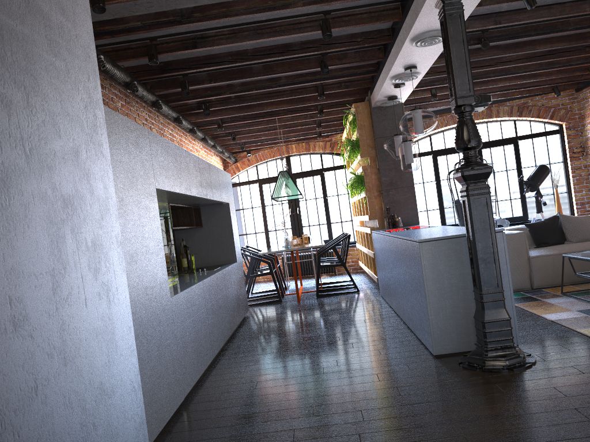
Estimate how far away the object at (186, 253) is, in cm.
601.0
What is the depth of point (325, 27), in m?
4.071
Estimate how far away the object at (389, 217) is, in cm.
641.2
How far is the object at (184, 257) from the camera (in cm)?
588.1
